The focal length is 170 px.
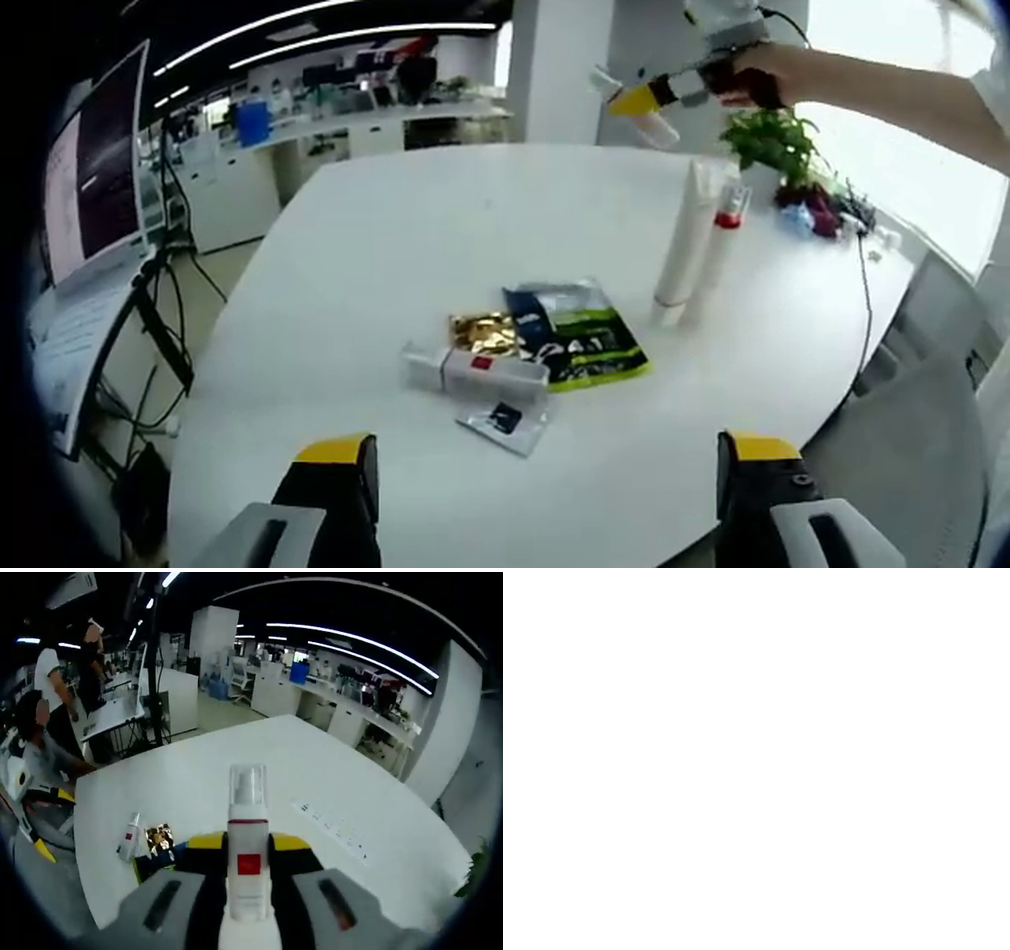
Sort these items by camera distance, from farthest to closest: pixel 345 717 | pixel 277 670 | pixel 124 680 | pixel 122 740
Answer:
1. pixel 277 670
2. pixel 345 717
3. pixel 122 740
4. pixel 124 680

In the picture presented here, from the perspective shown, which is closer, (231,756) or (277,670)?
(231,756)

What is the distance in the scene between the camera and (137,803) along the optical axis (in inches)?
13.58

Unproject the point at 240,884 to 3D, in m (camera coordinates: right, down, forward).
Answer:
(-0.007, 0.082, 0.086)

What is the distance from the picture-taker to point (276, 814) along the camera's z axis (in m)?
0.396

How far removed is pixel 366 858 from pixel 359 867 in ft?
0.120

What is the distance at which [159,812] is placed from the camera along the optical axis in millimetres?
341

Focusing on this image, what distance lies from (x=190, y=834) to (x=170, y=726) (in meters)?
1.982

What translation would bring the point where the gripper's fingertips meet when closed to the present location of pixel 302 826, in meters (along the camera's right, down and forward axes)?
(0.117, 0.110, 0.243)

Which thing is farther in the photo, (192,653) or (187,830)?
(192,653)

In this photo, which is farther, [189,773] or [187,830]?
[189,773]

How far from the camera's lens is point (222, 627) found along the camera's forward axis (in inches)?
134.23

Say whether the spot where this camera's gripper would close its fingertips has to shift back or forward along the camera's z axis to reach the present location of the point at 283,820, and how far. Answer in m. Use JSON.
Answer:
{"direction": "forward", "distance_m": 0.254}

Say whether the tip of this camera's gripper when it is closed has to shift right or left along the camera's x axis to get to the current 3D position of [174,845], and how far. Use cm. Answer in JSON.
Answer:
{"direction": "left", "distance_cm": 17.0}

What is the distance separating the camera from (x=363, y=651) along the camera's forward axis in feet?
11.064

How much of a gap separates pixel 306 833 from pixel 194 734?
6.646 ft

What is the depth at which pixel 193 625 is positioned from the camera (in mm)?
3336

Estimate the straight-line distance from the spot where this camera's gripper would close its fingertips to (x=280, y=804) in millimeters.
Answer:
308

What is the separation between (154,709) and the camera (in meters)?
0.578

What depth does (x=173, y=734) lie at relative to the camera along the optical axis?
6.737 ft

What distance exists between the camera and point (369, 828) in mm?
366

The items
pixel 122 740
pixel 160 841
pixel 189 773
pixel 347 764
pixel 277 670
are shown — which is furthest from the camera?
pixel 277 670

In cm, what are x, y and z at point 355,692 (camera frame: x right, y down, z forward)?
(203.9, -132.1, 253.9)

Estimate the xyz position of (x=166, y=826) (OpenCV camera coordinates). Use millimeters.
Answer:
(-187, 150, 316)

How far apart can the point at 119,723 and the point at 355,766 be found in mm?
958

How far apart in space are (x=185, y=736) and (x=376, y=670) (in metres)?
5.566

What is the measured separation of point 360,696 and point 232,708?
2531mm
